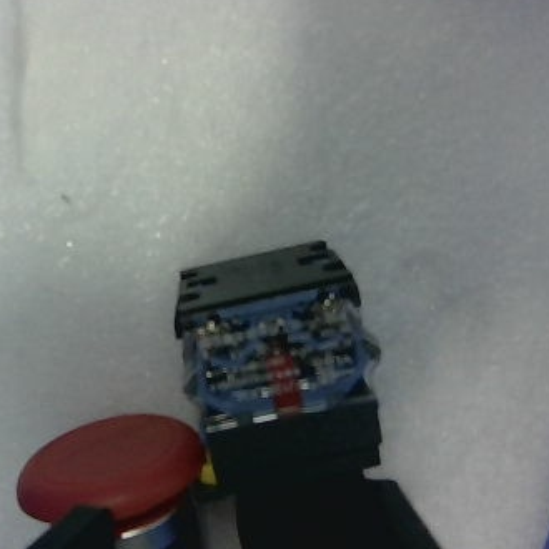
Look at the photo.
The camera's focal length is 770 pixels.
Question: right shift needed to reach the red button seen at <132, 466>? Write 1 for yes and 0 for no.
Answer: 0

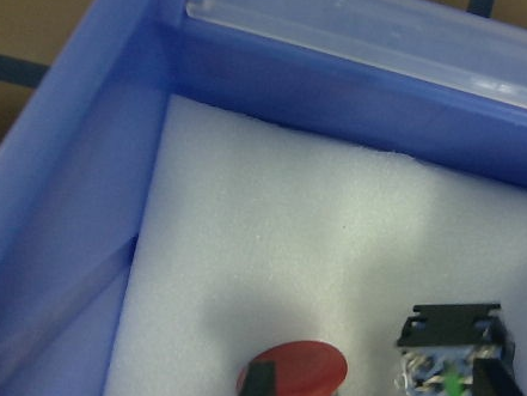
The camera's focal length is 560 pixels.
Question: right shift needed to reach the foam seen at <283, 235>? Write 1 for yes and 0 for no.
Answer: 0

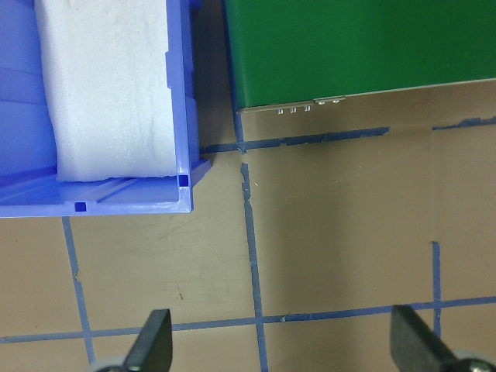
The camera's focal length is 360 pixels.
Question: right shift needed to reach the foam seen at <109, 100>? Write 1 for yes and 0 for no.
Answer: 0

